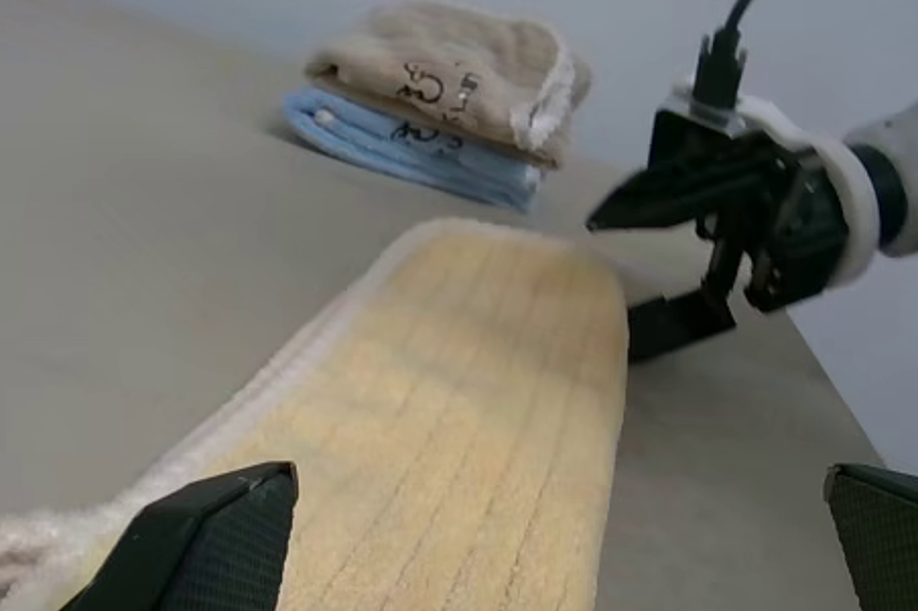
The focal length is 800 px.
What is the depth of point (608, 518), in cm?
24.2
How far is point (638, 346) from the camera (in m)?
0.340
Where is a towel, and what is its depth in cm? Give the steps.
Pixel: (457, 70)
Opposite edges: (352, 31), (576, 107)
Apparent size = sqrt((576 - 352)^2 + (107 - 31)^2) = 237 px
Real size: about 13.5 cm
Distance from the camera = focal length * real size / apparent size = 800 * 13.5 / 237 = 45.6 cm
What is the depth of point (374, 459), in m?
0.223
